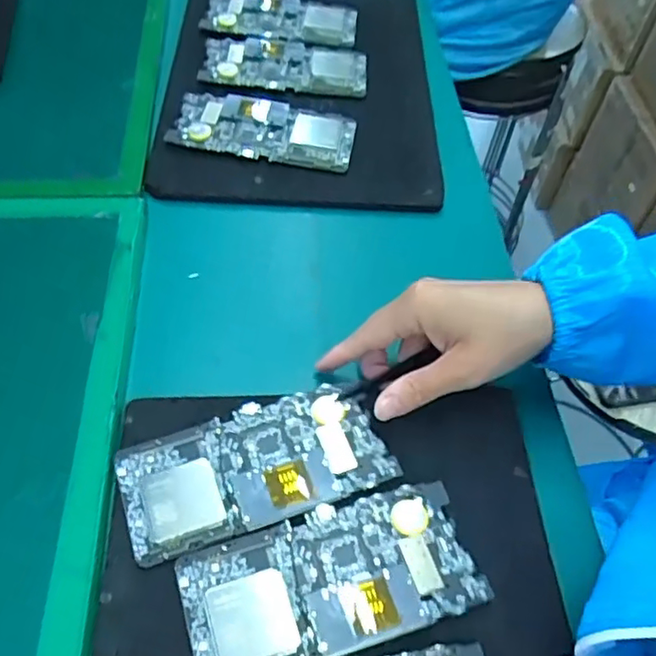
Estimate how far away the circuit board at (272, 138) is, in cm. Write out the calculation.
Edge pixels: (175, 118), (353, 148)
Real size: about 15.5 cm
Size in the image = sqrt((353 - 175)^2 + (148 - 118)^2) = 181 px
Focal length: about 600 px
Depth = focal length * real size / size in the image = 600 * 15.5 / 181 = 51.4 cm
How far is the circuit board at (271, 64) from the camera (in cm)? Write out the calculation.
Edge pixels: (203, 59), (366, 75)
Real size: about 15.6 cm
Size in the image = sqrt((366 - 203)^2 + (75 - 59)^2) = 164 px
Depth = focal length * real size / size in the image = 600 * 15.6 / 164 = 57.1 cm
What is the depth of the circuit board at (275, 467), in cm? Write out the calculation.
Edge pixels: (124, 513), (370, 425)
Real size: about 15.4 cm
Size in the image = sqrt((370 - 124)^2 + (513 - 425)^2) = 261 px
Depth = focal length * real size / size in the image = 600 * 15.4 / 261 = 35.4 cm
